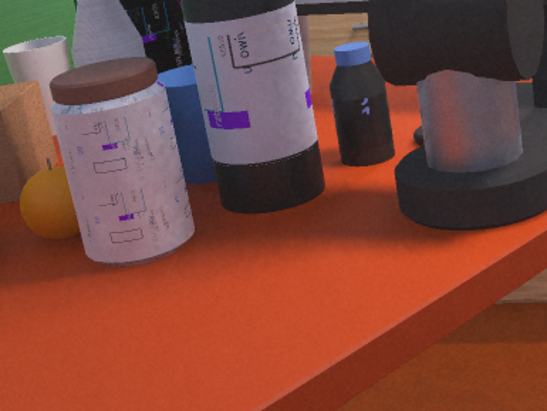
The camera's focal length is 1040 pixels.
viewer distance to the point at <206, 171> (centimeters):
91.3
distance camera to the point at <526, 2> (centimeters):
69.6
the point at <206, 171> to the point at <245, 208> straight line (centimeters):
10.0
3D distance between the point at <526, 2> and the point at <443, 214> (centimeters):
15.3
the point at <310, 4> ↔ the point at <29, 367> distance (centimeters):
52.7
